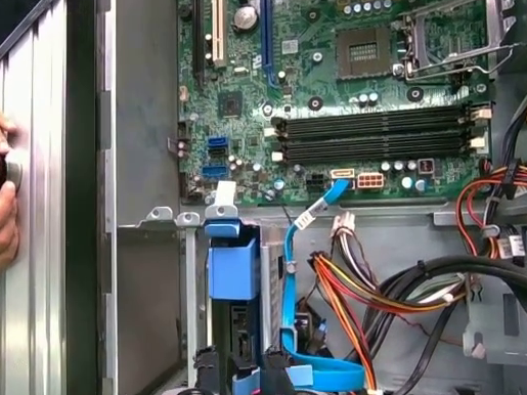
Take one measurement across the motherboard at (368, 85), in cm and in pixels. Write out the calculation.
Actual size ≈ 25.0 cm
Edge pixels: (179, 85), (490, 85)
Apparent size = 490 - 179 = 311 px
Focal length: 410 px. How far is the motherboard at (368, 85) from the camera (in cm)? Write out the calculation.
Depth = focal length · actual size / apparent size = 410 · 25.0 / 311 = 33.0 cm
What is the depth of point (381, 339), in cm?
27.3
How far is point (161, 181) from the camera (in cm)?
33.8
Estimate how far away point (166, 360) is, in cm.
33.0
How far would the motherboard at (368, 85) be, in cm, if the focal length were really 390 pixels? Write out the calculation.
Depth = focal length · actual size / apparent size = 390 · 25.0 / 311 = 31.4 cm
